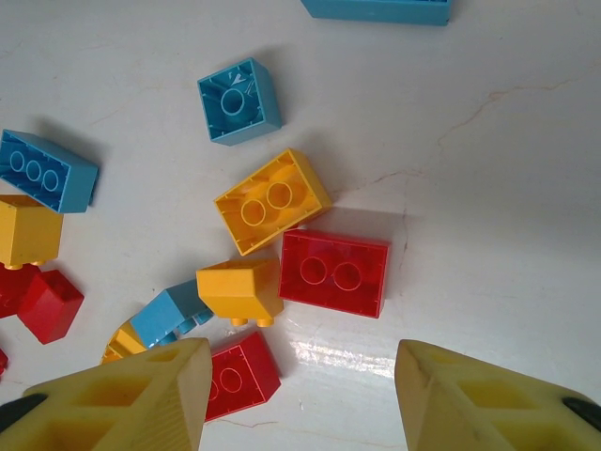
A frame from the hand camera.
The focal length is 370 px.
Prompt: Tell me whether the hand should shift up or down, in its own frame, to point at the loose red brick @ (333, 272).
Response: Down

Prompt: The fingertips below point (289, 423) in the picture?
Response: No

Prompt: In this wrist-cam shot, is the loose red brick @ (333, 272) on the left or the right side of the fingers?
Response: Right

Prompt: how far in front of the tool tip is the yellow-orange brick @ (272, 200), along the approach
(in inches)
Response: 3.6 inches

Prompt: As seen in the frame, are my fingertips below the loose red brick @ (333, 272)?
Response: Yes

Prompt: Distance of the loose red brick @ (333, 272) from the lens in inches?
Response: 6.5 inches

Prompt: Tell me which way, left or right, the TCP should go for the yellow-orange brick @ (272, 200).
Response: Left

